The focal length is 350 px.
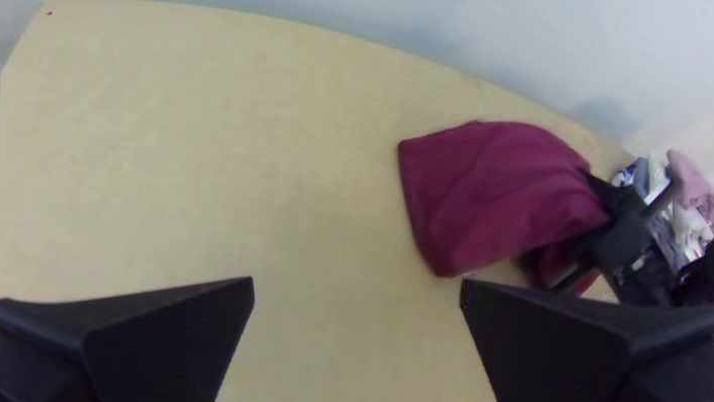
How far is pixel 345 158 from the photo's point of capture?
0.332 metres

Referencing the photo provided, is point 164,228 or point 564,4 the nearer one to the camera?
point 164,228

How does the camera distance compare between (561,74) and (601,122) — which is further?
(601,122)

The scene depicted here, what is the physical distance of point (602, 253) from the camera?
25.1 centimetres

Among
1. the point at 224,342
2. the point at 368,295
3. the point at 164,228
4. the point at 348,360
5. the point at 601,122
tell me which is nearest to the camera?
the point at 224,342

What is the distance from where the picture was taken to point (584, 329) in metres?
0.052

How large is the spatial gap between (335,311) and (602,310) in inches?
9.48

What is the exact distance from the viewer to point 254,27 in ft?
1.130

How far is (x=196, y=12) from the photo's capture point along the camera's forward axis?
321 mm

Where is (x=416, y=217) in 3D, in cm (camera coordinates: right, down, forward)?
(5.7, 1.5, 33.0)

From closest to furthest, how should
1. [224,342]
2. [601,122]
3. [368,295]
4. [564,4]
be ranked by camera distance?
[224,342] → [368,295] → [564,4] → [601,122]

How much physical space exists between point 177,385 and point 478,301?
0.083 meters

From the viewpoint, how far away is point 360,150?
342mm

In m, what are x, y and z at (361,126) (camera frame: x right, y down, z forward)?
(0.004, -0.077, 0.353)

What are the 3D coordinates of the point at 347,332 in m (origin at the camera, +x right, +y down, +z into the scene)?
(-0.007, 0.109, 0.274)

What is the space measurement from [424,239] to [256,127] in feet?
0.614

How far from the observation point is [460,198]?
0.305 metres

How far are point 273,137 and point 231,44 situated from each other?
122mm

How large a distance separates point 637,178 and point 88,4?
0.911 meters

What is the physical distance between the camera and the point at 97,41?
0.263m

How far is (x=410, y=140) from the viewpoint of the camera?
14.08 inches

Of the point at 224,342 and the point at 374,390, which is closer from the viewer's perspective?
the point at 224,342

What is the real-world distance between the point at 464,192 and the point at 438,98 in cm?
16.7
